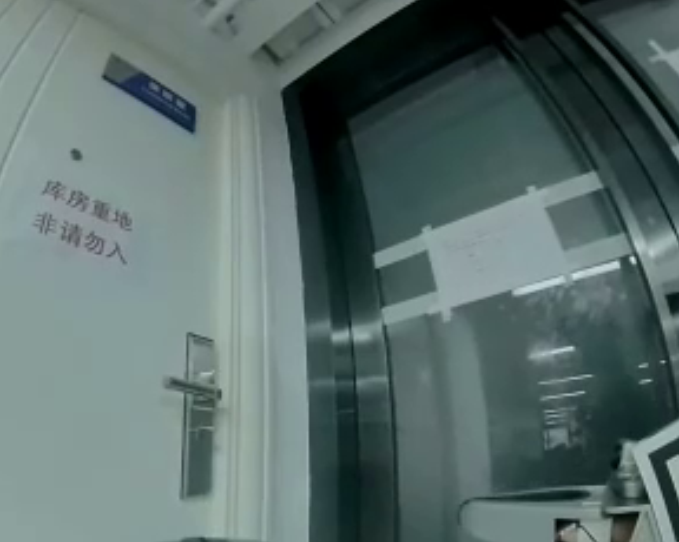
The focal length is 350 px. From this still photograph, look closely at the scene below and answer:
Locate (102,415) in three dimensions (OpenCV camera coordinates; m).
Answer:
(-0.367, 0.222, 0.440)

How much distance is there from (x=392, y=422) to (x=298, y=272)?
49.8 cm

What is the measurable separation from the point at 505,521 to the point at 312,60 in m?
1.768

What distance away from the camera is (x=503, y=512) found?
0.647 feet

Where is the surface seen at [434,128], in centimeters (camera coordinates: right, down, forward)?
(32.4, -46.8, 123.9)

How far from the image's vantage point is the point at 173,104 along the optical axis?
2.972 ft

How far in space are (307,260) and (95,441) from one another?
0.807 m

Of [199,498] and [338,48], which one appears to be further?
[338,48]

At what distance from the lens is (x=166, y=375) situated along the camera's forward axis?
580 mm

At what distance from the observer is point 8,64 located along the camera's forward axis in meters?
0.504

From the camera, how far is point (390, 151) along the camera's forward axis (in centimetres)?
130.3

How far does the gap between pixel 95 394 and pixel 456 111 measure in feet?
4.283

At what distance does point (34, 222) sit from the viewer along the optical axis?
457 millimetres

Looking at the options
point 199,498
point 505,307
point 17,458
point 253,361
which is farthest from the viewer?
point 505,307

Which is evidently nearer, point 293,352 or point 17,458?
point 17,458

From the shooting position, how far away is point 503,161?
1065 mm

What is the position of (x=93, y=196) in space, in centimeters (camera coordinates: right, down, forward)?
(-45.2, -17.0, 58.2)

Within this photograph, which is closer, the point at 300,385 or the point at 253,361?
the point at 253,361

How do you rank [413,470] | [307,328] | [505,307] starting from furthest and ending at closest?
[307,328], [505,307], [413,470]

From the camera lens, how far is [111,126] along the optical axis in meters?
0.690

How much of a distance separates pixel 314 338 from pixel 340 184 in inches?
23.75

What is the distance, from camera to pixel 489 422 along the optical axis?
2.631ft

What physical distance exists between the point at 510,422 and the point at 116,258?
0.909 meters
